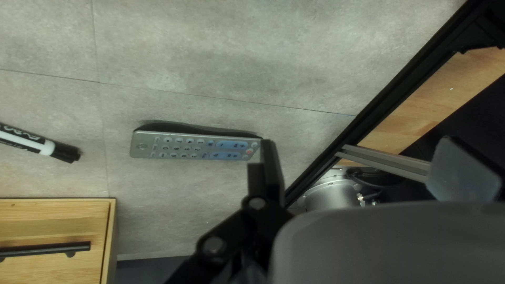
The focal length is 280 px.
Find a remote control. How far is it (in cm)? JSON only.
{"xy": [163, 140], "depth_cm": 30.3}
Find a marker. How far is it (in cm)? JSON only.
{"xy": [16, 138], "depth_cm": 28.3}
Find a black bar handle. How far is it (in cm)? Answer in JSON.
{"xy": [65, 248], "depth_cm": 35.8}
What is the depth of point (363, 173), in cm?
48.5
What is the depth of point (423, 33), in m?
0.273
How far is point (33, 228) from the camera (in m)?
0.381
